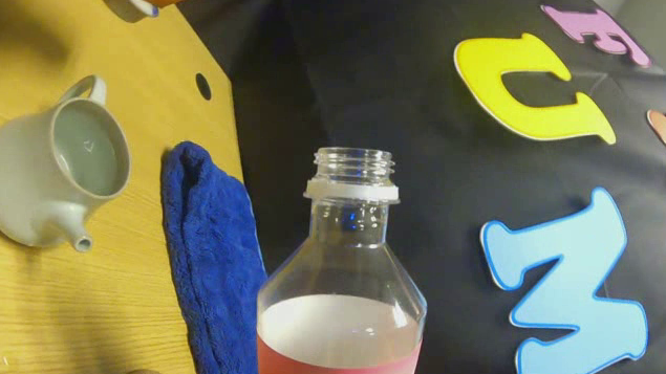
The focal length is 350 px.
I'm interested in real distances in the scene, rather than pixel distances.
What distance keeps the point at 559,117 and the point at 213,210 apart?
638mm

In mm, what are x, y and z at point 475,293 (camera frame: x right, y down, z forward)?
(216, 174, 444)

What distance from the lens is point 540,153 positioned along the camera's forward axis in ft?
1.72

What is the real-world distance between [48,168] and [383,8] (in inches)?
31.95

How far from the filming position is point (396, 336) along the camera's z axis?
80 mm

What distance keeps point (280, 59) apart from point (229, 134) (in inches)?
8.82

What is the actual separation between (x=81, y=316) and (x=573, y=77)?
92.2 centimetres

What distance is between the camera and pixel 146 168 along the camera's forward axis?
0.30 m

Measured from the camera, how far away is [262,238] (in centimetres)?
53.6

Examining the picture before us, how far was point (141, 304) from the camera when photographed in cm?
20.2

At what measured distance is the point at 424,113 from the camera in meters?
0.57

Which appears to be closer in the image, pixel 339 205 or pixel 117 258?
pixel 339 205

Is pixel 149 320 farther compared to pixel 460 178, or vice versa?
pixel 460 178

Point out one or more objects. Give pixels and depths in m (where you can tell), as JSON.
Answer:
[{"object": "water bottle", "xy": [340, 347]}, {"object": "open teapot", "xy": [52, 168], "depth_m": 0.103}, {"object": "lid", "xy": [130, 1]}]

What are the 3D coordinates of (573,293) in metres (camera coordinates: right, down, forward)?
(0.399, 0.179, 0.419)

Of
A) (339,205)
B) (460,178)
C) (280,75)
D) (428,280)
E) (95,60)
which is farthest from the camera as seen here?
(280,75)

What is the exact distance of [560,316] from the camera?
0.41m

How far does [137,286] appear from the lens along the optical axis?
209mm
